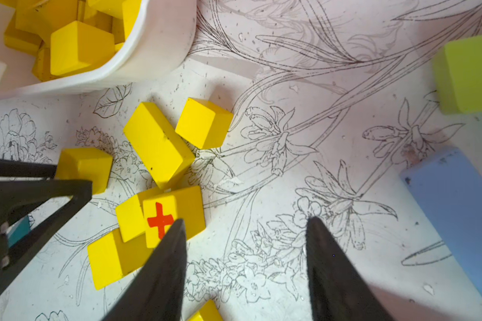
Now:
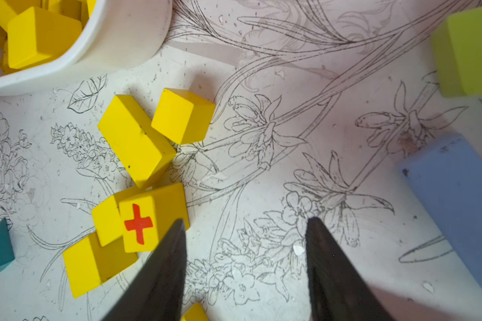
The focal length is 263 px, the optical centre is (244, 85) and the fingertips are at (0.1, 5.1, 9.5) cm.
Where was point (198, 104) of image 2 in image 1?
[220, 113]
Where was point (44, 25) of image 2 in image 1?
[85, 37]
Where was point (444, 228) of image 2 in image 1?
[443, 234]
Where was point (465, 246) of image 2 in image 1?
[461, 251]
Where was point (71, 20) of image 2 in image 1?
[106, 33]
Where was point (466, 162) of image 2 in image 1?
[463, 174]
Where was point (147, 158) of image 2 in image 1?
[169, 161]
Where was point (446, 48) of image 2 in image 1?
[444, 71]
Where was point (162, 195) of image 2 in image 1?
[183, 195]
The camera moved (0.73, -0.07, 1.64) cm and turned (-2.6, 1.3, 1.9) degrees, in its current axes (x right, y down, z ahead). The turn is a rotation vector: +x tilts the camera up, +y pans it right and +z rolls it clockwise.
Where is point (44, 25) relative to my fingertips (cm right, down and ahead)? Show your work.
Match in image 1: (85, 37)
Lens distortion: small
Without the rotation = (85, 37) rotated by (2.6, -1.3, -1.9) degrees = (73, 29)
Shift in x = 73 − 44 = 29 px
Pixels from centre = 73 − 244 = -171 px
Depth = (focal length × move right − pixels from centre × move ahead) ÷ shift = (263 × 0.73 − (-171) × 1.64) ÷ 29 = (191.99 − (-280.44)) ÷ 29 = 472.43 ÷ 29 = 16.3 cm
Right of the camera ≈ -12.4 cm
Down from the camera ≈ -3.5 cm
From the fingertips = (right, down, depth) − fingertips = (-12.4, -3.5, 16.3) − (0.1, 5.1, 9.5) = (-12.5, -8.6, 6.8) cm
Between the fingers? no
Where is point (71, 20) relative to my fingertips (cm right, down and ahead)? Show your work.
Match in image 1: (106, 33)
Lens distortion: small
Without the rotation = (106, 33) rotated by (2.6, -1.3, -1.9) degrees = (95, 25)
Shift in x = 95 − 71 = 24 px
Pixels from centre = 95 − 244 = -149 px
Depth = (focal length × move right − pixels from centre × move ahead) ÷ shift = (263 × 0.73 − (-149) × 1.64) ÷ 24 = (191.99 − (-244.36)) ÷ 24 = 436.35 ÷ 24 = 18.2 cm
Right of the camera ≈ -12.0 cm
Down from the camera ≈ -4.2 cm
From the fingertips = (right, down, depth) − fingertips = (-12.0, -4.2, 18.2) − (0.1, 5.1, 9.5) = (-12.1, -9.3, 8.7) cm
Between the fingers? no
